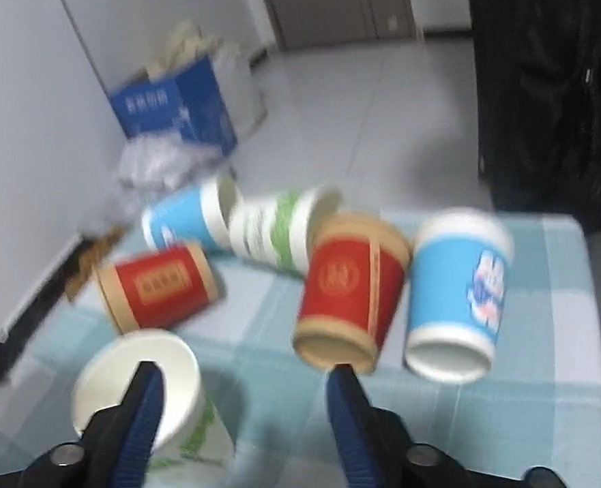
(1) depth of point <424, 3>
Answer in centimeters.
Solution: Point <424, 3> sits about 209cm away.
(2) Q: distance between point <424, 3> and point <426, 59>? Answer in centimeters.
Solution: I'd say 47cm.
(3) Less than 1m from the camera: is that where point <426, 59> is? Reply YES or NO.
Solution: NO
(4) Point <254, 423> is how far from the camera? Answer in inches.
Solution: The camera is 10in from point <254, 423>.
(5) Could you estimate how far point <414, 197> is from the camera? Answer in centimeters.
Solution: Roughly 113cm from the viewpoint.
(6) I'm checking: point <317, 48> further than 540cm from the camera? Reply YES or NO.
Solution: NO
